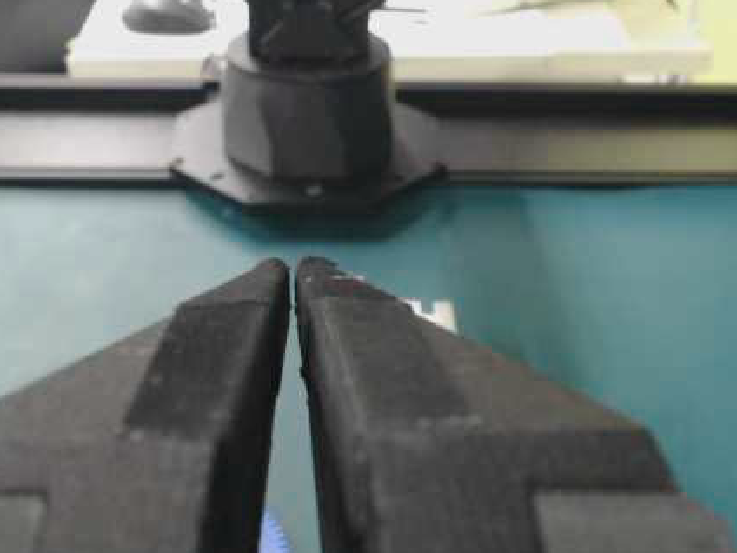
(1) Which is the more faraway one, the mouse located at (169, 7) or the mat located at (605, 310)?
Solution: mouse
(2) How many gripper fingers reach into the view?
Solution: Two
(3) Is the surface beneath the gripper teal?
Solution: Yes, it is.
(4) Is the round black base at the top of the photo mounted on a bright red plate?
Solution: No, the plate under it is black.
